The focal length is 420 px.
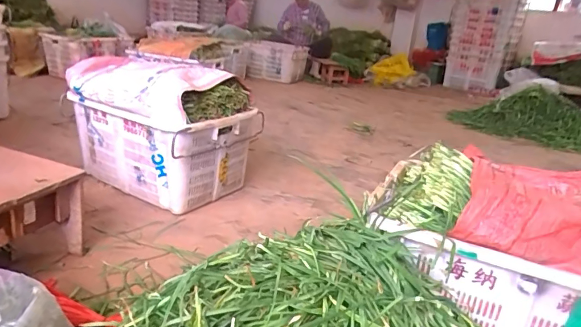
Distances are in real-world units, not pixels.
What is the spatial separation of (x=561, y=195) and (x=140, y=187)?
4.557 ft

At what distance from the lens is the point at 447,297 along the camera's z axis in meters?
0.849

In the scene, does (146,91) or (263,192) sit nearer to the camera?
(146,91)

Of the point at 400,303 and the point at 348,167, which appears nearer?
the point at 400,303

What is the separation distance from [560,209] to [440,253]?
9.41 inches

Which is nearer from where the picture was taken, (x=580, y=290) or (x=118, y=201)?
(x=580, y=290)

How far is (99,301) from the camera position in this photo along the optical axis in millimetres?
1100

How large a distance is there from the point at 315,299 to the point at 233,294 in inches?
5.94

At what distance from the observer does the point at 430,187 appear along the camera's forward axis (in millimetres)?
920

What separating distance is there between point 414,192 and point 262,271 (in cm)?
39.2

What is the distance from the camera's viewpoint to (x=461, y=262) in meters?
0.813

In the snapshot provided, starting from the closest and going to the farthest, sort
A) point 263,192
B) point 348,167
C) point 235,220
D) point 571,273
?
point 571,273 → point 235,220 → point 263,192 → point 348,167

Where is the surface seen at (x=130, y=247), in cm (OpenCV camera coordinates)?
(-52.2, 27.4, 136.4)

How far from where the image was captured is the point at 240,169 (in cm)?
178.2

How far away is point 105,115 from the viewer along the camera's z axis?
5.337ft

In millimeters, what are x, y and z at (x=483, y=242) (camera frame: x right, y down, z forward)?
(359, 147, 777)

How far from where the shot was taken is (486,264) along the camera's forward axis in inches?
31.25

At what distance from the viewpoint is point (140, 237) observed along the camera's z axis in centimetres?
141.1

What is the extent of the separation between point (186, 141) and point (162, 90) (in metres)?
0.198

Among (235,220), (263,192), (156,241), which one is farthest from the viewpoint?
(263,192)

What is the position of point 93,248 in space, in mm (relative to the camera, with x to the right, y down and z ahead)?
(-623, 269, 1323)

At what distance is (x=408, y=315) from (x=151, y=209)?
3.689 feet

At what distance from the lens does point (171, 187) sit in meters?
1.554
